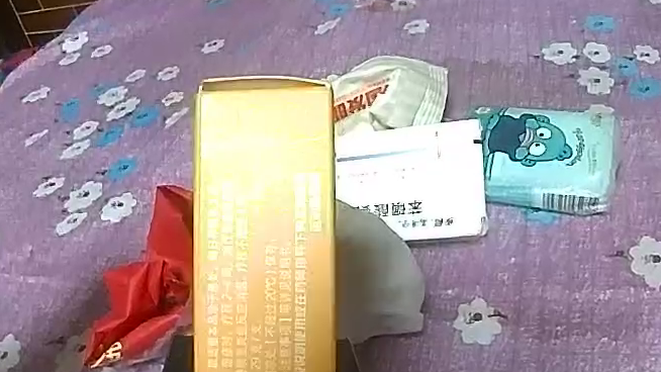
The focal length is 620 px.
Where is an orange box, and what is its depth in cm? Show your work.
Pixel: (267, 264)
Opposite edges: (194, 357), (334, 354)
Span in pixels = sqrt((334 - 194)**2 + (357 - 354)**2) = 140 px
Actual span ~ 2.3 cm
Depth = focal length * actual span / span in pixels = 620 * 2.3 / 140 = 10.2 cm
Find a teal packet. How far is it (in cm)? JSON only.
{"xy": [543, 159], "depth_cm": 25.1}
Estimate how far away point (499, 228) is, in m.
0.252
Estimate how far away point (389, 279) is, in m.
0.209
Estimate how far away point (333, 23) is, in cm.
44.8
